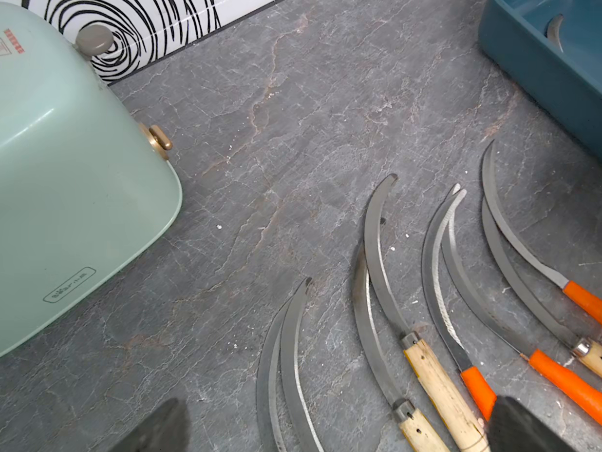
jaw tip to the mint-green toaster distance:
9 inches.
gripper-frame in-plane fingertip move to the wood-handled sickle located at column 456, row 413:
Right: 4 inches, down: 6 inches.
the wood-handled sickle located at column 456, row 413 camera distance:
10 inches.
